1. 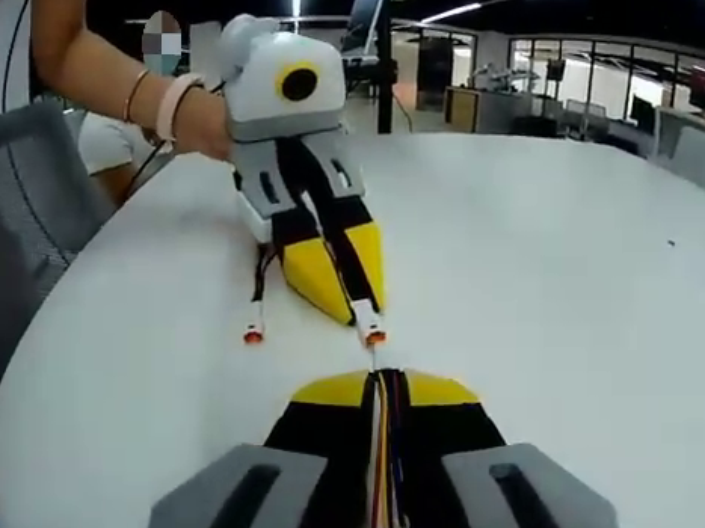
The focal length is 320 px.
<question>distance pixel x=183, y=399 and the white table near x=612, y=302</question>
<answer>256mm</answer>
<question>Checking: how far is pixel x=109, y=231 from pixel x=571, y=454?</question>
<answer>401mm</answer>
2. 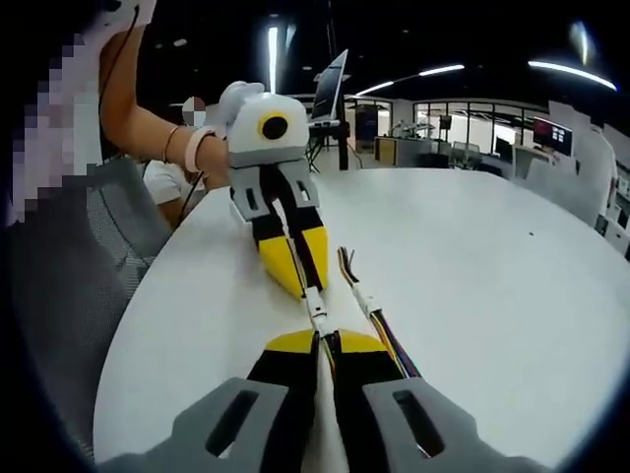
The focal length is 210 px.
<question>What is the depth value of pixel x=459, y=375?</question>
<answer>90mm</answer>
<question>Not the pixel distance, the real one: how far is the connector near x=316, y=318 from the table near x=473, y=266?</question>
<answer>179mm</answer>
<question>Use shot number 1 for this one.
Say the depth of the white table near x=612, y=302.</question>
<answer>162mm</answer>
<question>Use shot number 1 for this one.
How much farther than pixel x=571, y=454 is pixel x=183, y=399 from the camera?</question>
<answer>33mm</answer>
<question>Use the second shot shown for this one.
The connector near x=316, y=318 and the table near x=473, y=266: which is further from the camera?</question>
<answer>the table</answer>
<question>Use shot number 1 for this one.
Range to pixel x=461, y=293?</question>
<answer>185mm</answer>
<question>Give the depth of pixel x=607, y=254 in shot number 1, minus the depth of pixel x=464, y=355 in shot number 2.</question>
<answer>110mm</answer>
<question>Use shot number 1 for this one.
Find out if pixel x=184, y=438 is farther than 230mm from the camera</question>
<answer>no</answer>
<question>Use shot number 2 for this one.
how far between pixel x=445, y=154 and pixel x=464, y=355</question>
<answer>5252mm</answer>
